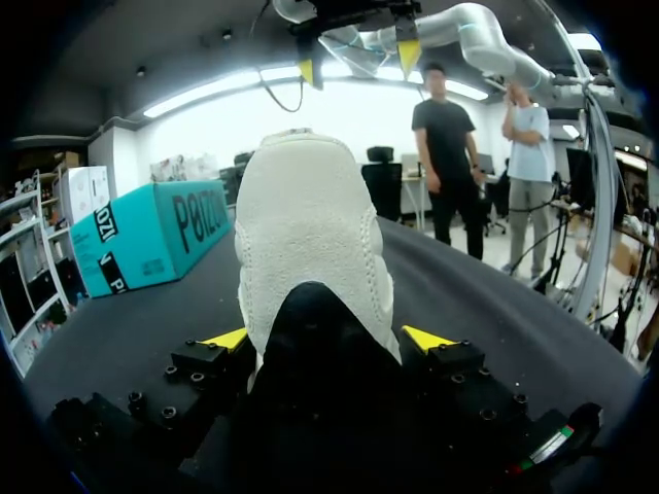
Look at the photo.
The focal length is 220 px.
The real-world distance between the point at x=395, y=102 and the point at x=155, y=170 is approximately 405.6 cm.
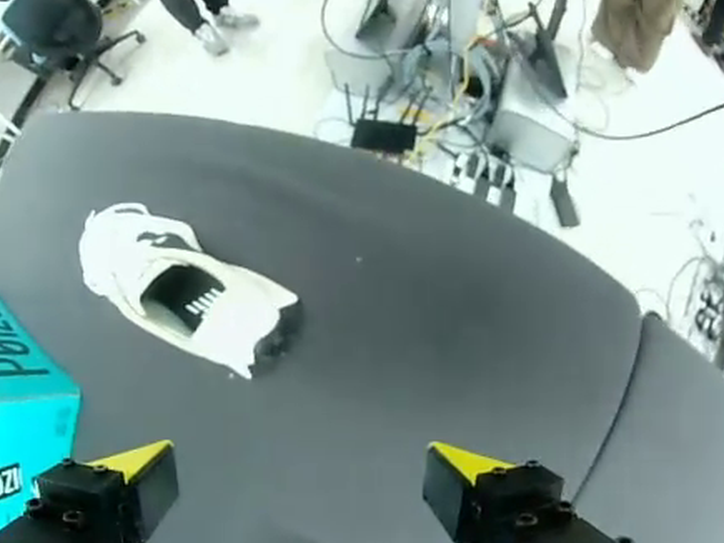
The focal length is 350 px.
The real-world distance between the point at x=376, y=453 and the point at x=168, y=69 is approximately 201.9 cm.
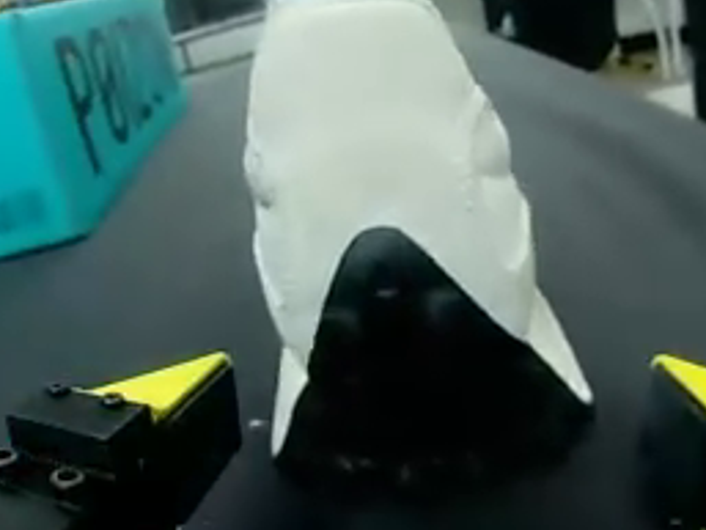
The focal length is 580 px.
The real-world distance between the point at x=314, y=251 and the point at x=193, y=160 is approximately 38.9 cm.
